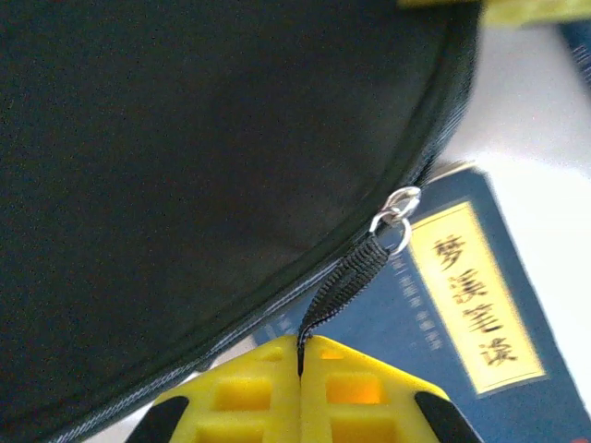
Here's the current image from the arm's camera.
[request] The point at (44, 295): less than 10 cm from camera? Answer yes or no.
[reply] no
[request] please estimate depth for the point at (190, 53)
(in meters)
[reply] About 0.170 m from the camera.
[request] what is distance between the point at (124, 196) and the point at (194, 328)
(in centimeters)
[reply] 7.0 cm
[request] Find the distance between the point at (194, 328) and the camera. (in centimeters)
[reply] 16.8 cm.
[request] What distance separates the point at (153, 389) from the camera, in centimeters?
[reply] 16.4 cm or so.
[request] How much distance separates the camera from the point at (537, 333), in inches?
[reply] Roughly 6.6 in.
